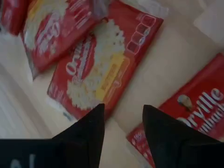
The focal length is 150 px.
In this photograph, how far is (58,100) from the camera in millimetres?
222

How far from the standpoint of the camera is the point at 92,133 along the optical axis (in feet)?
0.215

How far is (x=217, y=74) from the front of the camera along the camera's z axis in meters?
0.130

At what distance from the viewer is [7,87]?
29.3 cm

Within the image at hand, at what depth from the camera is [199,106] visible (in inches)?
5.49

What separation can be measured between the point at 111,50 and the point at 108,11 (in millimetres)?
43

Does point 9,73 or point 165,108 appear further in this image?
point 9,73

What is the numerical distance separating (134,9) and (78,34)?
2.83 inches

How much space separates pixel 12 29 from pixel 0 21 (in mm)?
29

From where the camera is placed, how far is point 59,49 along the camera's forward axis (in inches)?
7.88

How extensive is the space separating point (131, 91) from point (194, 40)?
83 millimetres

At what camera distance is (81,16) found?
0.590 ft

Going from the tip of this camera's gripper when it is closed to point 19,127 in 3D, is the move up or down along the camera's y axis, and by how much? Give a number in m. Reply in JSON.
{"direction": "down", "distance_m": 0.065}

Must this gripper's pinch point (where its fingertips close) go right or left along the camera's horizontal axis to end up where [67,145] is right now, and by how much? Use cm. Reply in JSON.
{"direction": "left", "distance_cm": 2.1}

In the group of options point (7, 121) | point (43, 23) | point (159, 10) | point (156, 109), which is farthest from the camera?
point (7, 121)

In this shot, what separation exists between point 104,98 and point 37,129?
15.9cm

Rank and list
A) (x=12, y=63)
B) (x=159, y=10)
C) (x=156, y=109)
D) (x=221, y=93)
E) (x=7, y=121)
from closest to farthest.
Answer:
1. (x=156, y=109)
2. (x=221, y=93)
3. (x=159, y=10)
4. (x=12, y=63)
5. (x=7, y=121)

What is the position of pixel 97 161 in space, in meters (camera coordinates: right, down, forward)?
(-0.008, 0.040, 0.078)

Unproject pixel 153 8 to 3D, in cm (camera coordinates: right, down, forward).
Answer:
(4.3, -7.9, 15.6)

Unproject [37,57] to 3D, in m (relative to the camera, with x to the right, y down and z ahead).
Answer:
(-0.109, -0.039, 0.221)

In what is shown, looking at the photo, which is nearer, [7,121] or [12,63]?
[12,63]

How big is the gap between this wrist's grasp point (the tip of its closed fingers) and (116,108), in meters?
0.081

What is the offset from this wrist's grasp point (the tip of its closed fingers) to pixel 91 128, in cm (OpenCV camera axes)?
(-2.0, 0.0, -4.1)

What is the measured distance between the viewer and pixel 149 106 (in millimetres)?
99

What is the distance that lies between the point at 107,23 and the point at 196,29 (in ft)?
0.304

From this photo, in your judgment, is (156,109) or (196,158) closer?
(196,158)

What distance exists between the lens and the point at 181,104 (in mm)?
146
